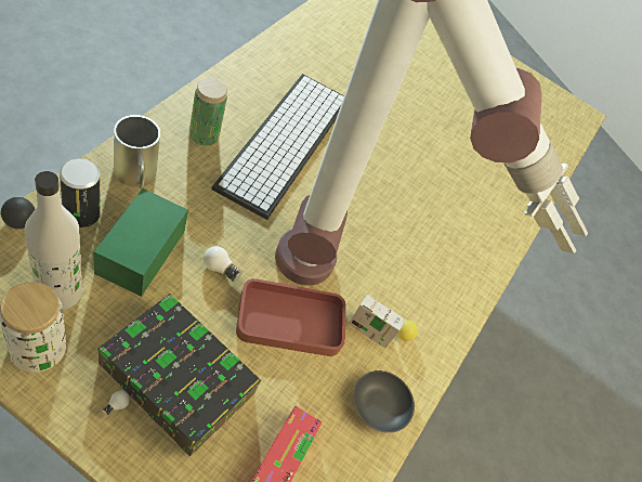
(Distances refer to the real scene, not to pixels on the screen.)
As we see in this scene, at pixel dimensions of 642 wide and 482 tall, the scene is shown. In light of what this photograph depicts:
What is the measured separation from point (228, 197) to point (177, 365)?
0.406 metres

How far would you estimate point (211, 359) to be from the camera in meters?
1.053

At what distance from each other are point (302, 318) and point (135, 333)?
310 mm

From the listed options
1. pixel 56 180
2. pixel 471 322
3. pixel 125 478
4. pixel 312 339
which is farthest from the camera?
pixel 471 322

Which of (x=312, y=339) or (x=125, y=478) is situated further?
(x=312, y=339)

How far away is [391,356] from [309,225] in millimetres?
293

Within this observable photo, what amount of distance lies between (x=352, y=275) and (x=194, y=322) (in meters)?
0.354

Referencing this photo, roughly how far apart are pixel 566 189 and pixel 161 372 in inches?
26.94

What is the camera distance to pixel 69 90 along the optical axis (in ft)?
7.966

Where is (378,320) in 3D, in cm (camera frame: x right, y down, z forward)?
(10.3, 14.2, 117.6)

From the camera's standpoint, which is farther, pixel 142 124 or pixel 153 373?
pixel 142 124

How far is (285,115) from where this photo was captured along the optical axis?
1481mm

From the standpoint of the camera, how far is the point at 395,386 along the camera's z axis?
1.169 meters

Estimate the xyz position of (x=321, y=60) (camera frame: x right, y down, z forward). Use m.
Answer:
(0.000, -0.453, 1.650)

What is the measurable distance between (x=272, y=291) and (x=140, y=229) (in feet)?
0.875

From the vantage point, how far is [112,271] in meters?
1.119

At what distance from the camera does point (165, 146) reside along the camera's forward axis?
1.357m

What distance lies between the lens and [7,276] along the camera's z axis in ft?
3.618

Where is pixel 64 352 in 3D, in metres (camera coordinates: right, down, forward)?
(-0.414, 0.180, 1.046)

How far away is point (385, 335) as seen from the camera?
1195 mm

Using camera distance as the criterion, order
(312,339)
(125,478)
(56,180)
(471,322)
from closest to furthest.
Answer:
(56,180), (125,478), (312,339), (471,322)

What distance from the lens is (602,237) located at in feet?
9.016

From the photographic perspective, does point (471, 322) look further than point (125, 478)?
Yes
